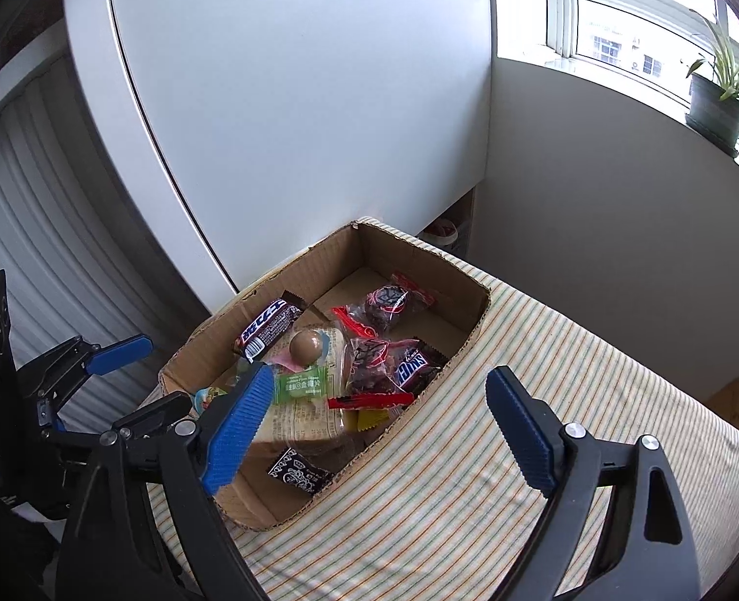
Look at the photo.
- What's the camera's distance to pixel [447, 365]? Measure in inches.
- 7.7in
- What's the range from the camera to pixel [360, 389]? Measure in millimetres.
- 192mm
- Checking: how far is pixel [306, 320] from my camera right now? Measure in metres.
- 0.305m
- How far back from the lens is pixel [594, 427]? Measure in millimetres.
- 194mm
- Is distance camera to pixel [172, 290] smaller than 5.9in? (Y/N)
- N
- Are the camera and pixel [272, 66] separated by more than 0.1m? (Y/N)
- Y
